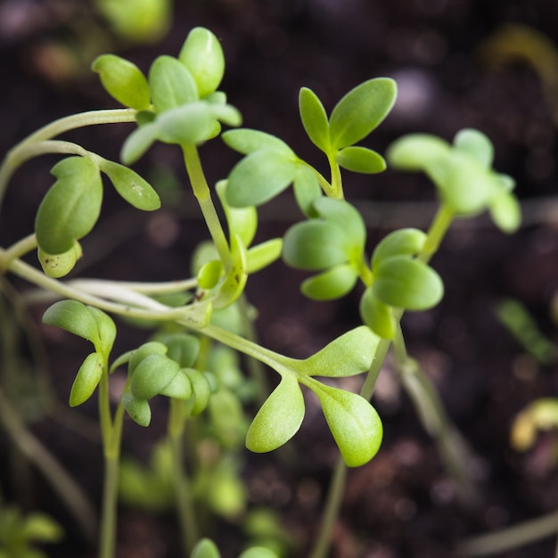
The depth of the green leaf near (69, 205) is 8.4 centimetres.
Along the camera's viewing axis, the spot at (180, 345) is 10.1 centimetres out.
Straight-line distance, the green leaf near (69, 205) to the spot at (180, 345): 2.2 centimetres.
The plant stem near (182, 476) sits 11.7 centimetres from the camera.
The thin stem near (206, 202) and the plant stem near (182, 476) are 4.0 centimetres apart.
Comparing the spot at (389, 277) and the spot at (453, 383), the more distant object is the spot at (453, 383).
